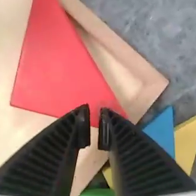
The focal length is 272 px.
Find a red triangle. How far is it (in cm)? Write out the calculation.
Pixel: (57, 68)
Edges: (13, 86), (84, 45)
Size in pixels = sqrt((84 - 13)^2 + (86 - 45)^2) = 82 px
Real size ≈ 4.2 cm
Depth = focal length * real size / size in pixels = 272 * 4.2 / 82 = 13.9 cm
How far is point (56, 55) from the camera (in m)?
0.142
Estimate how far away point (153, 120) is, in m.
0.153
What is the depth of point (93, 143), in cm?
14.6
